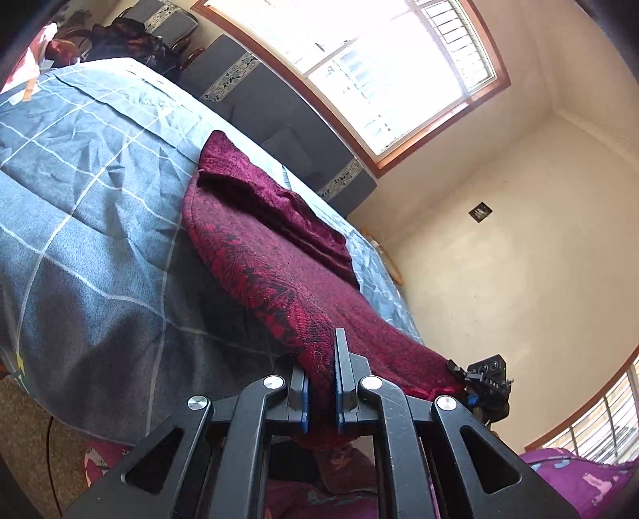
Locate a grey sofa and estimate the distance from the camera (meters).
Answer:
(255,92), 1.117 meters

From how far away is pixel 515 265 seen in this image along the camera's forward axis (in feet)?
4.73

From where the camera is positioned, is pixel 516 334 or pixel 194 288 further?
pixel 516 334

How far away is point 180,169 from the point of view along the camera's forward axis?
1.038 feet

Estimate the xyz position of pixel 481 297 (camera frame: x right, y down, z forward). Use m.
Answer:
(1.218, 0.205, 1.563)

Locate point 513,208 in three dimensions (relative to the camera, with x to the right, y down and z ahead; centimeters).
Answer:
(167.9, -53.5, 160.0)

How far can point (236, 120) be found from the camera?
3.880 ft

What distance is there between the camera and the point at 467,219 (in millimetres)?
1891

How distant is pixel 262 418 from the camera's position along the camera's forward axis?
0.06 m

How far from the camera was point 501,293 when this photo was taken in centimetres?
145.4

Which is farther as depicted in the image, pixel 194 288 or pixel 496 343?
pixel 496 343

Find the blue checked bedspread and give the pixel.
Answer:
(88, 208)

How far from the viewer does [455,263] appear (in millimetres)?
1830

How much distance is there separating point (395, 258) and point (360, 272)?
1648 mm

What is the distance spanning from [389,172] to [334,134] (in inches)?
26.83

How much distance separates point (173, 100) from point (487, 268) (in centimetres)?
209.8

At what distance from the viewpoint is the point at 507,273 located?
1476mm

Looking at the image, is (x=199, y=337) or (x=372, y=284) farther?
(x=372, y=284)

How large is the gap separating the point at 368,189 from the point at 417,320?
1117 mm

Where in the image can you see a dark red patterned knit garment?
(271, 255)

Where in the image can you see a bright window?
(380, 55)
